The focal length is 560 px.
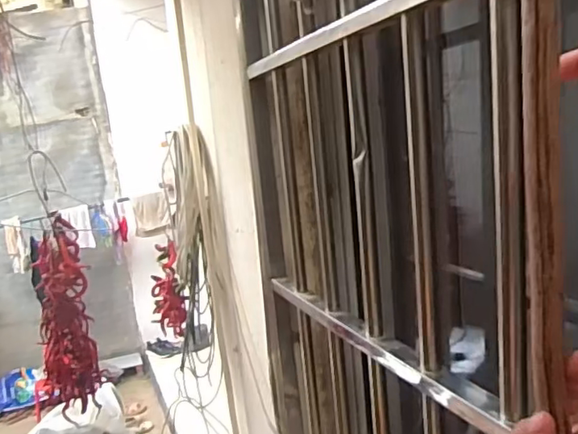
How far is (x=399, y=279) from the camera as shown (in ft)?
2.39

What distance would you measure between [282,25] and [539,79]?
658mm

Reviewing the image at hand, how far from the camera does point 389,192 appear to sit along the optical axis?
71.9 cm

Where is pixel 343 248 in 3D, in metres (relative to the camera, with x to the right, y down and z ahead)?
(0.072, 0.048, 0.844)

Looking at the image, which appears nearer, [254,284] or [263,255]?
[263,255]

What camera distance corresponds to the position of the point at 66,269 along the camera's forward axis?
4.482ft

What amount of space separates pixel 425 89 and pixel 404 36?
56mm

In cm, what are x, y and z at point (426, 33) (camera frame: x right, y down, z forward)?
(12.7, -17.7, 59.9)

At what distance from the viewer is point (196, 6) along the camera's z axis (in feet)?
4.28

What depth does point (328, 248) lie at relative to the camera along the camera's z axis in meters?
0.87

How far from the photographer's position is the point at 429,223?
0.64 meters

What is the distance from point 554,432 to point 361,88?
46.0 centimetres

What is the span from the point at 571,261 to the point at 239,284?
0.71 metres

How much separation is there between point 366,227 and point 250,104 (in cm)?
41.7

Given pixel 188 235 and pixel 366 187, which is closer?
pixel 366 187

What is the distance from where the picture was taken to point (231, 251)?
52.17 inches

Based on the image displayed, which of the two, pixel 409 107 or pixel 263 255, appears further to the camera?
pixel 263 255

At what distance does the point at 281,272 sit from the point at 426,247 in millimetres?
491

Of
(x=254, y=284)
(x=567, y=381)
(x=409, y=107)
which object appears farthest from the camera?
(x=254, y=284)

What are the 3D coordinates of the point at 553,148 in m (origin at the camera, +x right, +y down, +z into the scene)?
(0.142, -0.036, 0.349)

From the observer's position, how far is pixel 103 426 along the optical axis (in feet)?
6.04

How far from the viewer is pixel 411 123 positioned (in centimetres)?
62.5

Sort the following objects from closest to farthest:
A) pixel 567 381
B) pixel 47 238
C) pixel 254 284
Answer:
1. pixel 567 381
2. pixel 254 284
3. pixel 47 238
